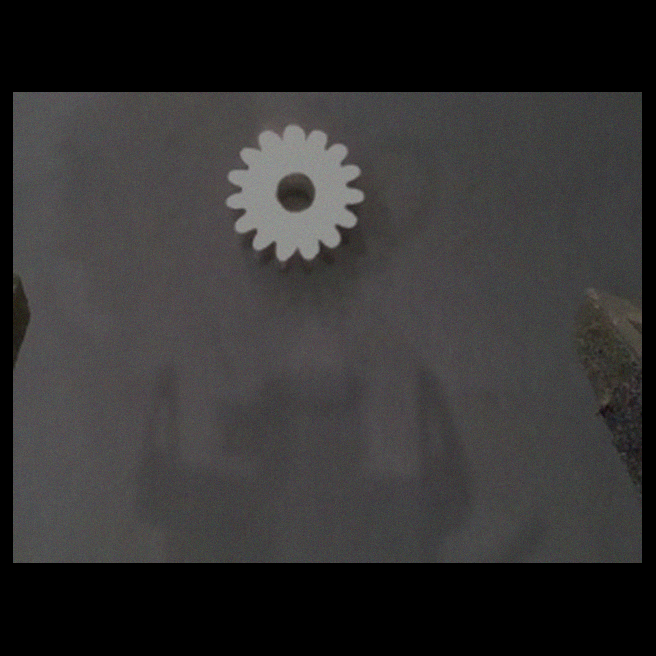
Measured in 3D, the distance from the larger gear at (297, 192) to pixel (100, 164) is 3.4 inches.
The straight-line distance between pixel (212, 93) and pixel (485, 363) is 6.3 inches.
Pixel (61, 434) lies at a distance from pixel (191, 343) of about 2.7 inches.
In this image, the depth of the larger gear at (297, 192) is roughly 11.1 inches.
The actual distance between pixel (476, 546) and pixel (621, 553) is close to 2.3 inches.
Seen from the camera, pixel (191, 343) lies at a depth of 11.4 inches.
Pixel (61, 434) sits 11.3 inches from the camera.
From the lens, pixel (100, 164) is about 11.4 inches away.
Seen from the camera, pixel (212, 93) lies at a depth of 11.6 inches.
